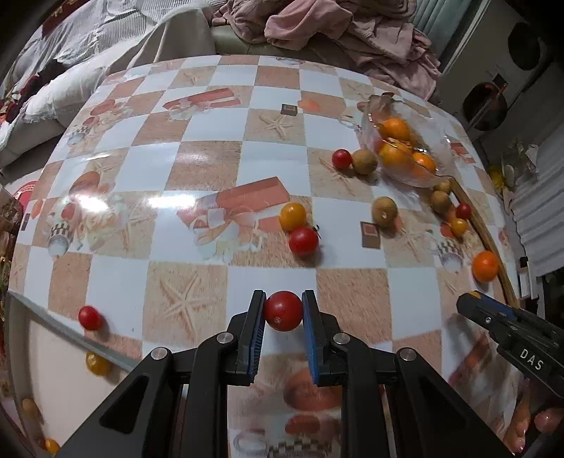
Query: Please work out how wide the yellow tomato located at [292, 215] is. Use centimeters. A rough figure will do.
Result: 2 cm
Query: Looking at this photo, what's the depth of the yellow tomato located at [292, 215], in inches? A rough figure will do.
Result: 6 in
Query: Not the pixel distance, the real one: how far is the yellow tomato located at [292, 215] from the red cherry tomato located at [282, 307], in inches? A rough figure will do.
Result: 3 in
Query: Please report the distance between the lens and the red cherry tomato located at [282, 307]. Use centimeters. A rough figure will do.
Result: 10 cm
